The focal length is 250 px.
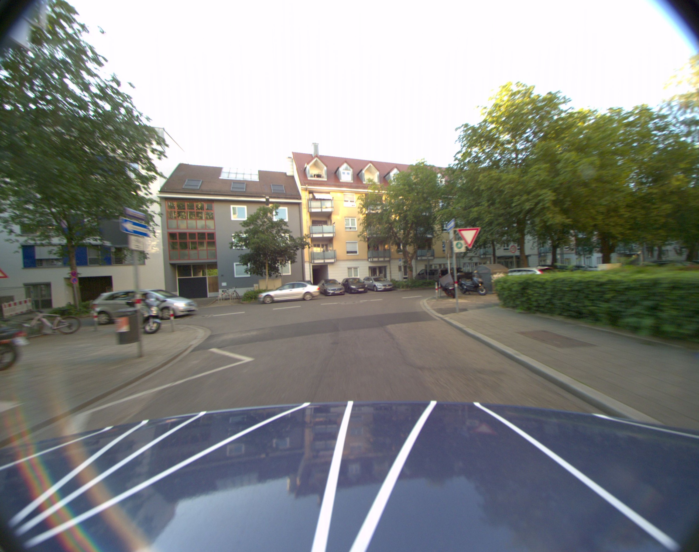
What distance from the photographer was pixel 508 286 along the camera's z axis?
844cm

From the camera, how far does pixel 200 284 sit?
25531 mm

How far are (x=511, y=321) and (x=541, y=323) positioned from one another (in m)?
0.72

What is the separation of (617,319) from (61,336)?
17146 mm

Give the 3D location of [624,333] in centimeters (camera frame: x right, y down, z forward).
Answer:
(538, 107, 482)

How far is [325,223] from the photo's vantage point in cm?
2930

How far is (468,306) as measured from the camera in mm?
10741

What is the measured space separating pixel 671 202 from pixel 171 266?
40.2 metres

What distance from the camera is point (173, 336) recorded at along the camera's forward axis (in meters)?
8.59

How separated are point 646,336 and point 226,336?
32.4 ft

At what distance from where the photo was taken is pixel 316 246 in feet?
96.9

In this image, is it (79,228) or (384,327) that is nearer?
(384,327)

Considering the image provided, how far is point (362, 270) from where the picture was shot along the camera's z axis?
29316 millimetres

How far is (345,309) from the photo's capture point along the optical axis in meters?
12.0

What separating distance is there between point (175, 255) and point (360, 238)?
1891 centimetres

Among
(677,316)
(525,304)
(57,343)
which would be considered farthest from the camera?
(57,343)

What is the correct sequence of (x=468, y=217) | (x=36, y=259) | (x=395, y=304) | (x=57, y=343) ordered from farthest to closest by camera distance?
1. (x=36, y=259)
2. (x=468, y=217)
3. (x=395, y=304)
4. (x=57, y=343)

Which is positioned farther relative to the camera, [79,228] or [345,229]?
[345,229]

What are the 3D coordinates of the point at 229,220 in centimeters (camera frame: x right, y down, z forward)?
(-1222, -583, 2461)

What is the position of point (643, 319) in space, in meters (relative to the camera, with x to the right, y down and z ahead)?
(5.34, 0.74, 4.49)

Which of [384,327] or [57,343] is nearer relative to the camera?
[384,327]

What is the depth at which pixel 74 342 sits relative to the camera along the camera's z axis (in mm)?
8526

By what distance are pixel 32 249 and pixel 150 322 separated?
75.4ft
